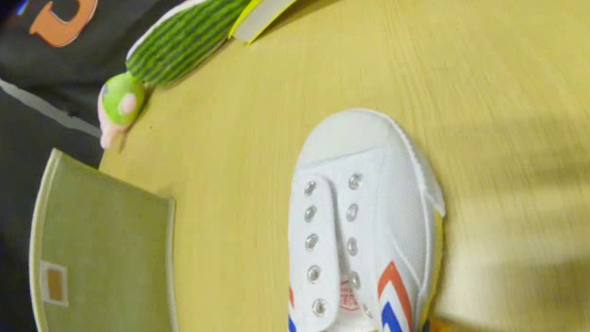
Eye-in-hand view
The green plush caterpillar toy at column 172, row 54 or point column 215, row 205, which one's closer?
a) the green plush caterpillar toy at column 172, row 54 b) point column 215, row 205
b
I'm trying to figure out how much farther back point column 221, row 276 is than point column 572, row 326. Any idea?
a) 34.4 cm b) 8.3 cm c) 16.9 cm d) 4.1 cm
c
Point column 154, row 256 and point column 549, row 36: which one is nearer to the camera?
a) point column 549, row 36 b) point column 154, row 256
a
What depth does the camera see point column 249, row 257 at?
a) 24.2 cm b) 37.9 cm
a
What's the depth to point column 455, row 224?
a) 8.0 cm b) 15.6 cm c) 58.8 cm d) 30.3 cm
b
